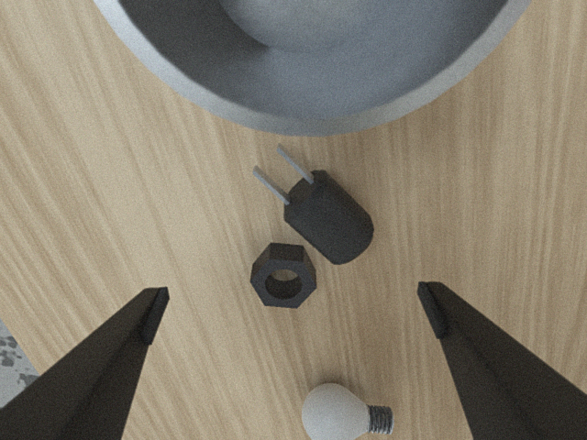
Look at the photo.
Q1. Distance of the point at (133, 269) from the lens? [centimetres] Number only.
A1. 19.5

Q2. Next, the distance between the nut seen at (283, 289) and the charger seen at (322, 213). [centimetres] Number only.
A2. 5.6

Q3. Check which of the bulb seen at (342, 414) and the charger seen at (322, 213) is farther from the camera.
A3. bulb

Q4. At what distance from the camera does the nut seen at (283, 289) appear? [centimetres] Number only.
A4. 19.2

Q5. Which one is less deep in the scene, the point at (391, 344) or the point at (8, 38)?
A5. point at (8, 38)

